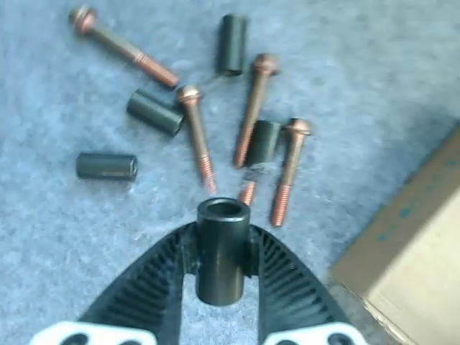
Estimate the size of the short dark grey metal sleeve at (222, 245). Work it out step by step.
Real size ≈ 4.1 cm
Edge pixels: (220, 305), (224, 198)
Apparent size = √((224 - 220)² + (305 - 198)²) = 107 px
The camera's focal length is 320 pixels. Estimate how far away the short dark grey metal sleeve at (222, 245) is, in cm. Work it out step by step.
Distance from the camera = focal length × real size / apparent size = 320 × 4.1 / 107 = 12.3 cm
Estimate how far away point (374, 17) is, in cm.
23.2
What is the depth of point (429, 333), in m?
0.247
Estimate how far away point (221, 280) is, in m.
0.122
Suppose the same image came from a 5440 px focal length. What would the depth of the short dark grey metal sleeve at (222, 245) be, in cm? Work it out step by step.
Distance from the camera = focal length × real size / apparent size = 5440 × 4.1 / 107 = 208.4 cm
